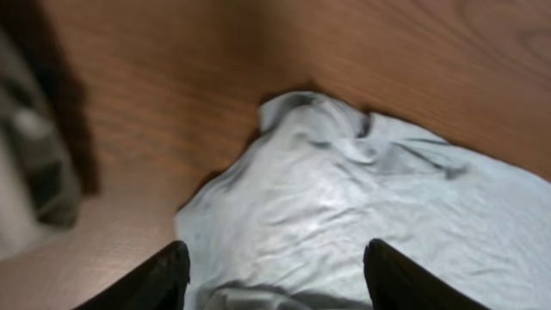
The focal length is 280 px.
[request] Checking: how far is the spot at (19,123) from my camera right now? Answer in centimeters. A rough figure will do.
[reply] 14 cm
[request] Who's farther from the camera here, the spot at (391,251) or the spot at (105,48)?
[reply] the spot at (105,48)
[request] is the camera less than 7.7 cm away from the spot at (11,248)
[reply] no
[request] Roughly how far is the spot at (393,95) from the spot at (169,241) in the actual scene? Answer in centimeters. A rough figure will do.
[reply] 25 cm
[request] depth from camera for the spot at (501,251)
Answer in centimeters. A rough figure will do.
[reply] 33 cm
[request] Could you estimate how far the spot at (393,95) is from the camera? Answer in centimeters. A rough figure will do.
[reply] 28 cm
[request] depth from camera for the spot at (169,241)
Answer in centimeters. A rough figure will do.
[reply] 21 cm
